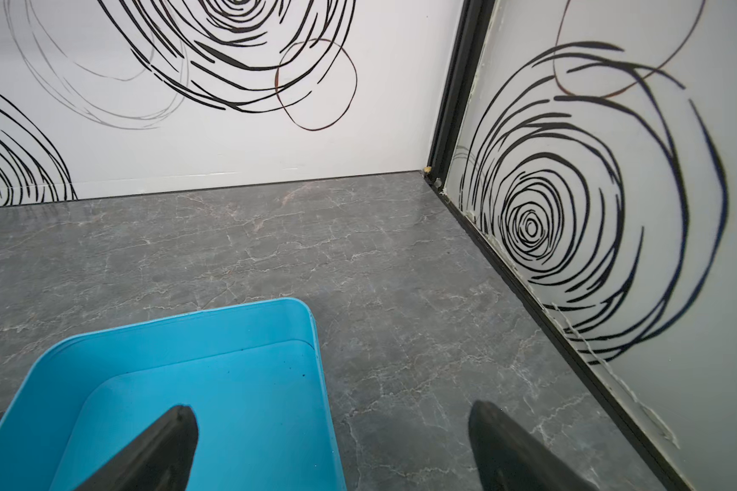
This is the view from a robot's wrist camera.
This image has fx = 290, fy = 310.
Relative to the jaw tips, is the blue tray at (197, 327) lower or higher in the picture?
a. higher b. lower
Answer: a.
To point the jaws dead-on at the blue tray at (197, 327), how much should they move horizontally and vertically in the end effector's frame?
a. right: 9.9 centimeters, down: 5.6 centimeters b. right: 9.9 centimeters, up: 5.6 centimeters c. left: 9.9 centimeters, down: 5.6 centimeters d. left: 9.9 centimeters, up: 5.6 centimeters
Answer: c.
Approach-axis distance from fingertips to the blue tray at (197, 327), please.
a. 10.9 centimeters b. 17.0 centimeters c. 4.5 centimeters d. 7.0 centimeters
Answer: a.
